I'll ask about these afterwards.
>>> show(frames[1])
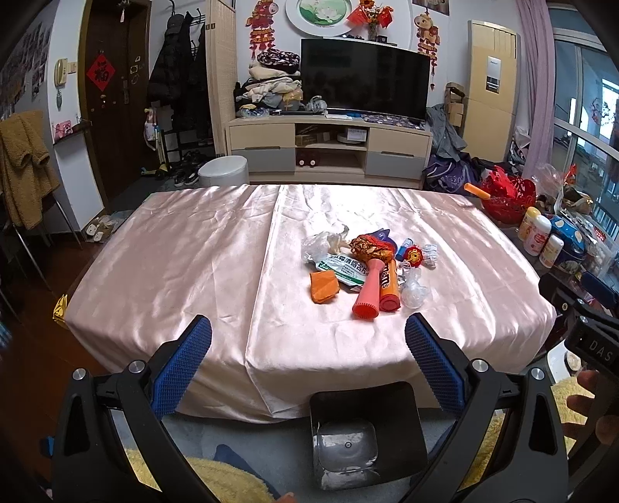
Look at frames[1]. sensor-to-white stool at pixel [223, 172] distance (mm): 1242
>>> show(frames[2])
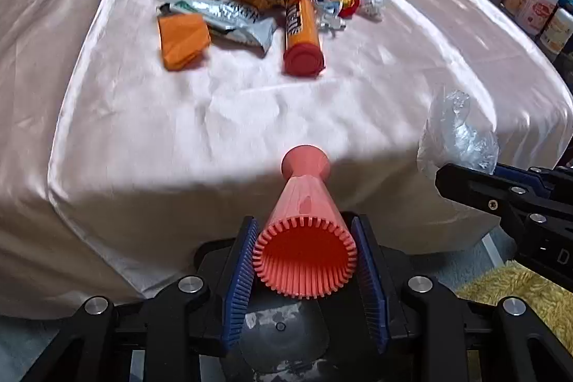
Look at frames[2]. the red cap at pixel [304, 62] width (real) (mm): 31
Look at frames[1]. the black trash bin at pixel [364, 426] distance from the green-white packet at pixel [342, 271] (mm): 423
